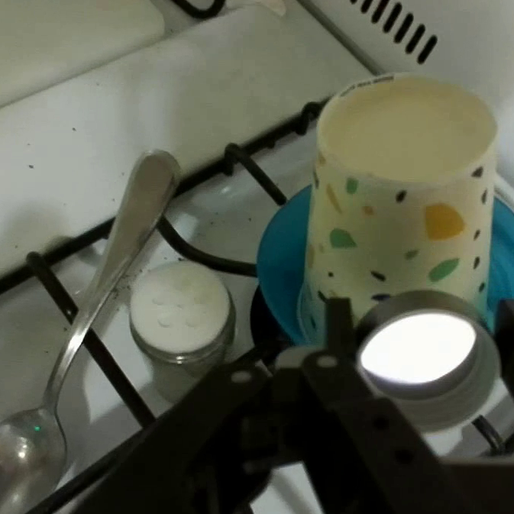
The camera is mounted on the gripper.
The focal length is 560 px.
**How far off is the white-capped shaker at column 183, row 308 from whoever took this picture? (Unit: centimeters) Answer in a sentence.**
From where the picture was taken, the white-capped shaker at column 183, row 308 is about 21.8 cm away.

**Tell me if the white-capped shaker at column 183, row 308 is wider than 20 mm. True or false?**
true

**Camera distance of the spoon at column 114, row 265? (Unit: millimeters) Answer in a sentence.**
The spoon at column 114, row 265 lies at roughly 251 mm from the camera.

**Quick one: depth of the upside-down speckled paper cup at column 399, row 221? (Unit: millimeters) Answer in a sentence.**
From where the picture was taken, the upside-down speckled paper cup at column 399, row 221 is about 178 mm away.

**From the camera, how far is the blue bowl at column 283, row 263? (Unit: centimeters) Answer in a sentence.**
The distance between the lens and the blue bowl at column 283, row 263 is 24.0 cm.

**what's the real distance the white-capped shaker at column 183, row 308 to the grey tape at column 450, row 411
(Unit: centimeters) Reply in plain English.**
Straight-line distance, the white-capped shaker at column 183, row 308 to the grey tape at column 450, row 411: 11.0 cm.

